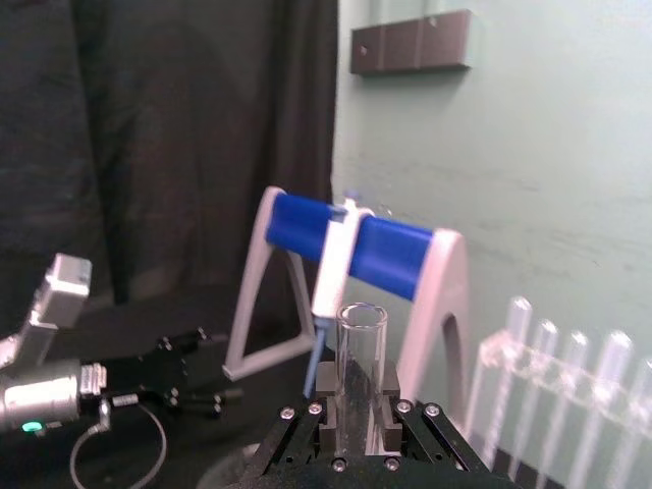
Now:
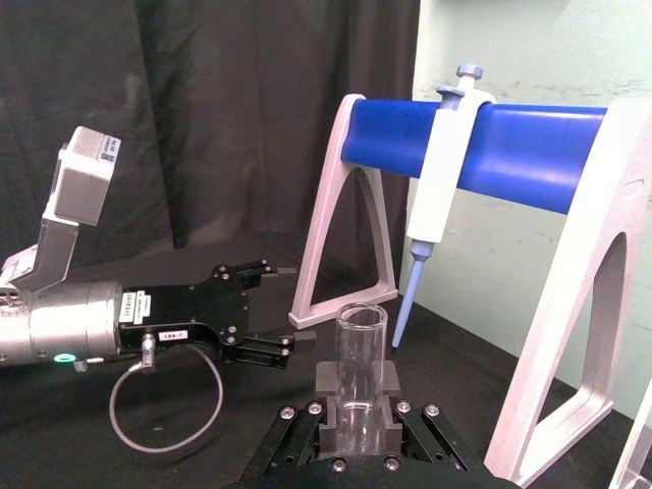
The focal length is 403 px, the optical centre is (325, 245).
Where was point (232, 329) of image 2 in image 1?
[175, 392]
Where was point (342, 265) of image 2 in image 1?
[274, 317]
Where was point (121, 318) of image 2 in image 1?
[82, 389]
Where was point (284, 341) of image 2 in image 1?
[217, 399]
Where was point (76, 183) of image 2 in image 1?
[61, 300]
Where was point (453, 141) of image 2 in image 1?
[341, 245]
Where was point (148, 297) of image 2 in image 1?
[103, 370]
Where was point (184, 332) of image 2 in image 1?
[135, 397]
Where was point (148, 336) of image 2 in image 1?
[104, 402]
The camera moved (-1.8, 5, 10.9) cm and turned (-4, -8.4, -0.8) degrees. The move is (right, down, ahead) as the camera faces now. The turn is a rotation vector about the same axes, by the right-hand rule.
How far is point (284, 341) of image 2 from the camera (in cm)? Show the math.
Match in image 1: (217, 399)
Lens distortion: small
Without the rotation = (217, 399) rotated by (4, 8.4, 0.8) degrees = (278, 363)
Shift in y = 363 - 341 = 22 px
Pixels from centre = 363 - 245 = 118 px
Depth = (focal length * move down - pixels from centre * move ahead) / shift = (403 * 5 - 118 * 10.9) / 22 = (2015 - 1286.2) / 22 = 728.8 / 22 = 33.1 cm
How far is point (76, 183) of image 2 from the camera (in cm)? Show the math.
Match in image 1: (61, 300)
Lens distortion: small
Without the rotation = (61, 300) rotated by (4, 8.4, 0.8) degrees = (139, 265)
Shift in y = 265 - 183 = 82 px
Pixels from centre = 265 - 245 = 20 px
Depth = (focal length * move down - pixels from centre * move ahead) / shift = (403 * 5 - 20 * 10.9) / 82 = (2015 - 218) / 82 = 1797 / 82 = 21.9 cm
